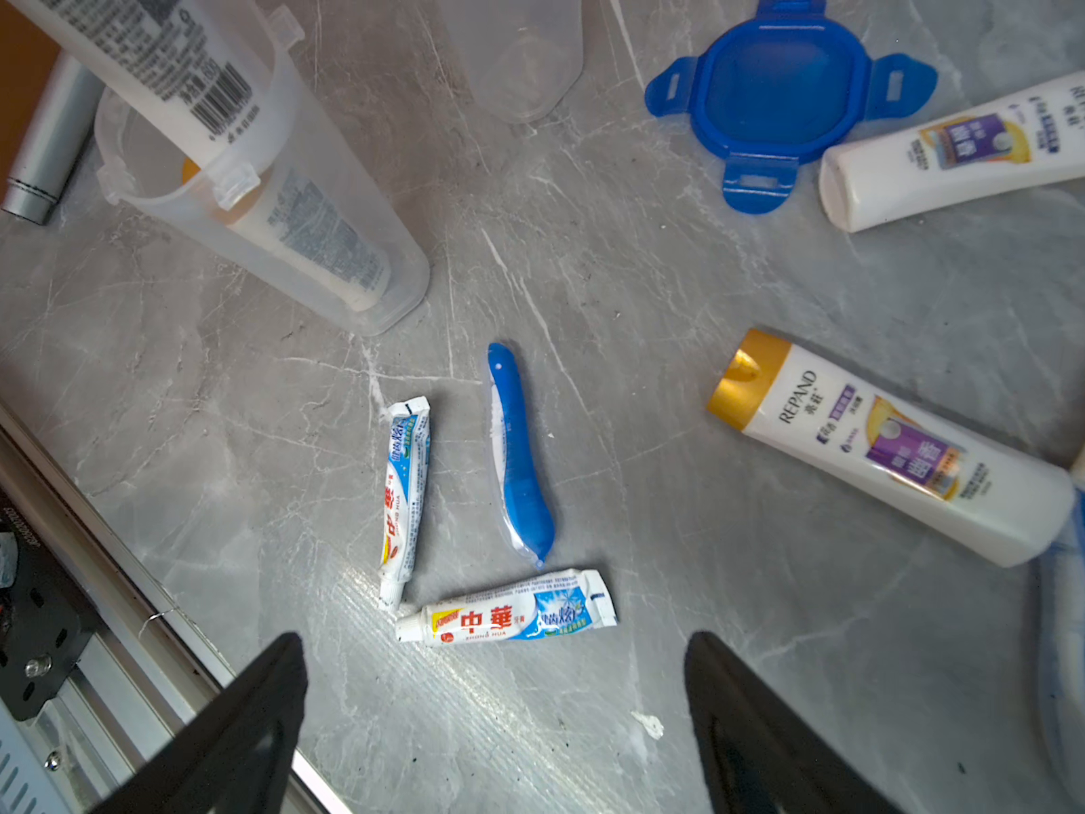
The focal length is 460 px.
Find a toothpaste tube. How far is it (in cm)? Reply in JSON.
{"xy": [560, 603], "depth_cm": 21.3}
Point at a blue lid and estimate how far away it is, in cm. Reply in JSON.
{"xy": [782, 86], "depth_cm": 24.3}
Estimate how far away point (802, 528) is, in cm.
20.2
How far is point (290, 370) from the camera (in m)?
0.291
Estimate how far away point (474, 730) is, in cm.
21.9
